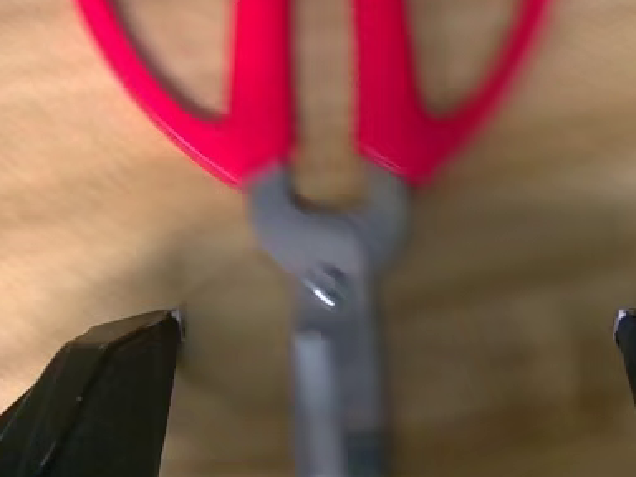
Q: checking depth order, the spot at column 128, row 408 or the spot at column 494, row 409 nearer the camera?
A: The spot at column 128, row 408 is nearer.
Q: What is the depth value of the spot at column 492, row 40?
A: It's 11.8 cm away.
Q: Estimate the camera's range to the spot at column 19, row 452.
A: 6.5 cm or so.
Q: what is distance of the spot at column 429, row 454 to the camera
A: 10.4 cm or so.
